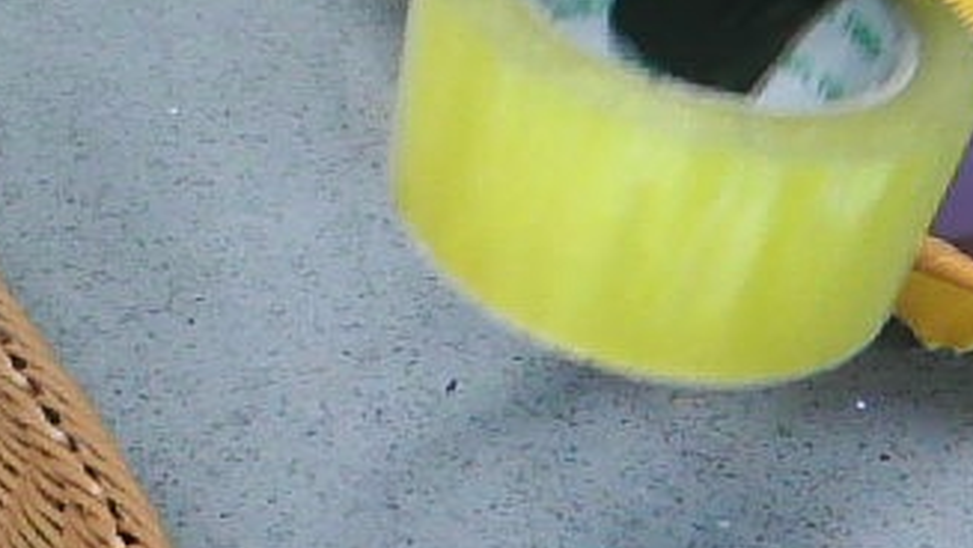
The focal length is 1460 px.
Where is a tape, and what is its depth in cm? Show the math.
Position in the image: (668, 227)
Endpoints: (409, 28), (920, 240)
Size in the image = sqrt((920 - 409)**2 + (240 - 28)**2) = 553 px
Physical size ~ 10.0 cm
Distance = focal length * physical size / size in the image = 1460 * 10.0 / 553 = 26.4 cm
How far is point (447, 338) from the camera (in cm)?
47.7
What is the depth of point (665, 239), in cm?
24.7
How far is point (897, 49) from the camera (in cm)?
28.0
